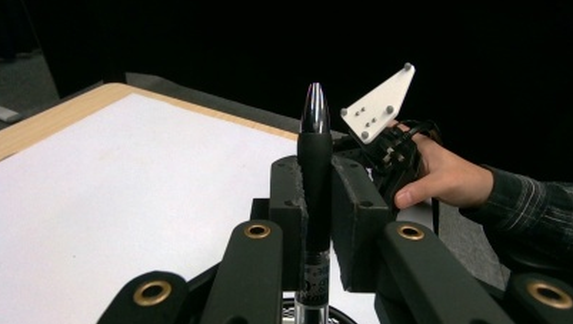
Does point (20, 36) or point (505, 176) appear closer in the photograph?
point (505, 176)

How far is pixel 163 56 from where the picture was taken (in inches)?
46.01

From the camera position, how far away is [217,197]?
1.199ft

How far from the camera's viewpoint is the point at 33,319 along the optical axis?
0.239 m

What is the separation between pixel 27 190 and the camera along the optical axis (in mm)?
339

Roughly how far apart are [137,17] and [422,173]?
46.98 inches

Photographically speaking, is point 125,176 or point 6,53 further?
point 6,53

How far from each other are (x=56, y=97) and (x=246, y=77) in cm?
145.4

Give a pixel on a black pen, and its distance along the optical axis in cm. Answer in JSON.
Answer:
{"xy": [315, 126], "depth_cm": 9.9}

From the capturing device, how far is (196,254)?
0.301 m

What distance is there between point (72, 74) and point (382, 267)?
5.957ft

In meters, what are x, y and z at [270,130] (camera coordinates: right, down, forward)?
(-0.025, -0.051, 0.500)

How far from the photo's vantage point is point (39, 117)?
1.571ft

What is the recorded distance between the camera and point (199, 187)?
0.374 m

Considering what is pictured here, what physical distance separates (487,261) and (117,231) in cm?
128.4

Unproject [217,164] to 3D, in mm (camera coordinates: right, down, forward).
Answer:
(-91, 4, 413)

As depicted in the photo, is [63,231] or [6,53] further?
[6,53]

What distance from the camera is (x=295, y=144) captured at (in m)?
0.473
